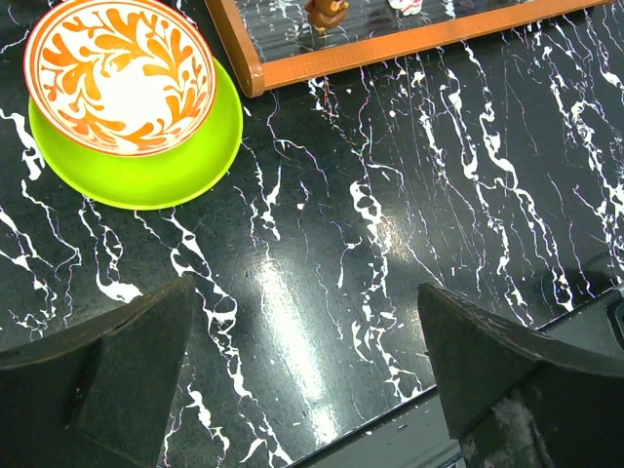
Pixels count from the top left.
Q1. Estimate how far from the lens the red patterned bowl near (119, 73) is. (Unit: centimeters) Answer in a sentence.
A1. I'd estimate 28.5 centimeters.

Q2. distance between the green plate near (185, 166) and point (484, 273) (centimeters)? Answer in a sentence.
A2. My estimate is 29.9 centimeters.

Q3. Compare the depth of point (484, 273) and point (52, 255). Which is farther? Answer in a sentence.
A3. I think point (484, 273).

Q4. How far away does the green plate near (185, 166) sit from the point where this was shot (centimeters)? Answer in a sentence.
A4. Its depth is about 30.5 centimeters.

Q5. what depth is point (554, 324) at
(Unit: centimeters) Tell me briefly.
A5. Roughly 39.8 centimeters.

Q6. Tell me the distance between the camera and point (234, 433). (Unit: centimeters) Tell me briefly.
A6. Around 29.4 centimeters.

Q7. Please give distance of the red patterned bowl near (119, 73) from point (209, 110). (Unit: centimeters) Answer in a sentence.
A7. The distance is about 8.9 centimeters.

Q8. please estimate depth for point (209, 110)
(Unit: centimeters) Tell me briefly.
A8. 25.8 centimeters.

